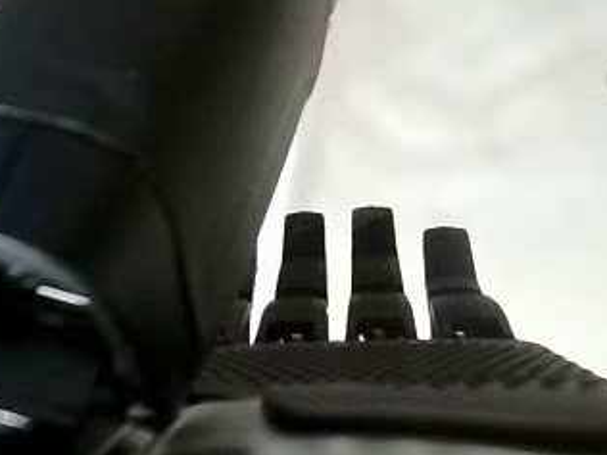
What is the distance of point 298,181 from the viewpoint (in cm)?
59.4

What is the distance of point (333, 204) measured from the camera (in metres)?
0.528

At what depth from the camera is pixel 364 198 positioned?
492 mm

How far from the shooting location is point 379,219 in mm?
168

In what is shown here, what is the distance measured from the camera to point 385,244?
158 millimetres

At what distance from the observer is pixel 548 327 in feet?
1.069
